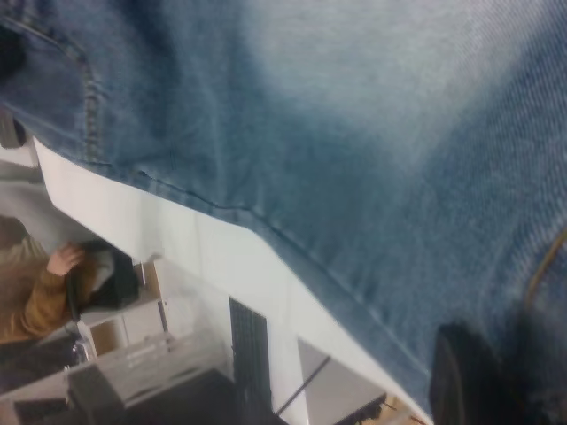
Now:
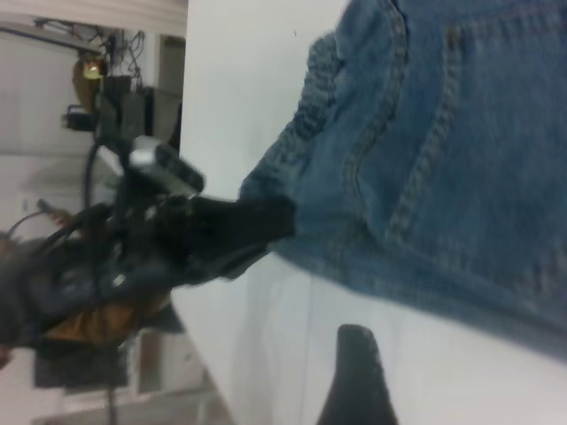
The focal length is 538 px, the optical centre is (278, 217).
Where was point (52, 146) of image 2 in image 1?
out of view
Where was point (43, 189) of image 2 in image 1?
out of view
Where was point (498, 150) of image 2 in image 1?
out of view
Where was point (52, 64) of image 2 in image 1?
out of view
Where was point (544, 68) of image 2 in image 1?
out of view
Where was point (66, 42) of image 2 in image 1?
out of view
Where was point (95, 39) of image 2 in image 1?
out of view
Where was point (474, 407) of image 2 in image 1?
out of view
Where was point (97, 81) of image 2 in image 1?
out of view
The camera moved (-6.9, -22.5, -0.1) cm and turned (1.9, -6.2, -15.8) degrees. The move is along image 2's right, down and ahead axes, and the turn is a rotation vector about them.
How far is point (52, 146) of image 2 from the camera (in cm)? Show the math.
Same point in image 1: out of view, so can't triangulate
Estimated depth ≈ 270.0 cm
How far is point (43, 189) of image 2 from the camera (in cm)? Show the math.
Same point in image 1: out of view, so can't triangulate
Estimated depth ≈ 279.2 cm
